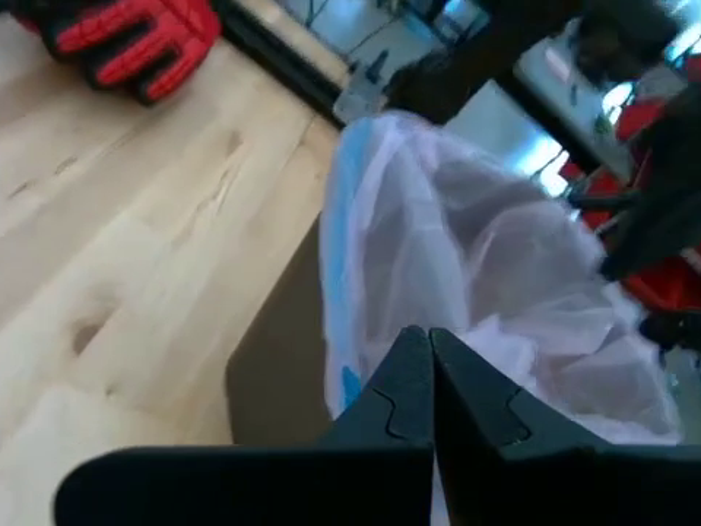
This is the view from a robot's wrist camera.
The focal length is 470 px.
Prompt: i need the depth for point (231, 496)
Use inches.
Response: I'd estimate 1.4 in.

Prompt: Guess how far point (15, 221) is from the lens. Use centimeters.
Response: Its depth is about 35.5 cm.

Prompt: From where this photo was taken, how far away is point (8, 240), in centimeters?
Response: Roughly 34.5 cm from the viewpoint.

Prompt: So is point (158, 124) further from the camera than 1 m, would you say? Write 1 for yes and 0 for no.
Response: 0

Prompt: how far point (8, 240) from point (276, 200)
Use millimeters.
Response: Looks like 246 mm.

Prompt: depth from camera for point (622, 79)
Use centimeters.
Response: Maybe 23.0 cm.

